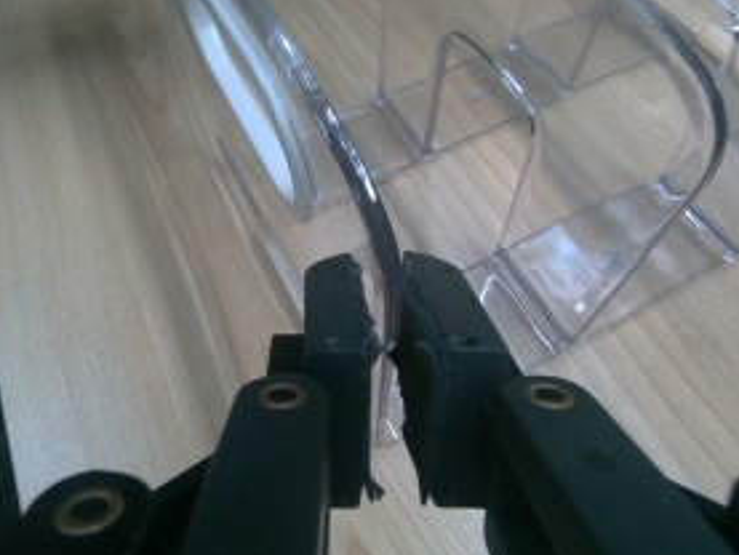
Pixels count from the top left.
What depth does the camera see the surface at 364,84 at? That's 11.2 inches.
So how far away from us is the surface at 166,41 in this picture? I'd say 11.8 inches.
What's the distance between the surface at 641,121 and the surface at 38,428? 11.0 inches or so.
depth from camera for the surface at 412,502 Estimated at 7.7 inches.
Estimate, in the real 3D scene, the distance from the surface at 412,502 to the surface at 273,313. My estimate is 3.4 inches.
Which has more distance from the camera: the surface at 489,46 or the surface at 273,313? The surface at 489,46 is the more distant one.
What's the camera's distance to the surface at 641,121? About 10.4 inches from the camera.
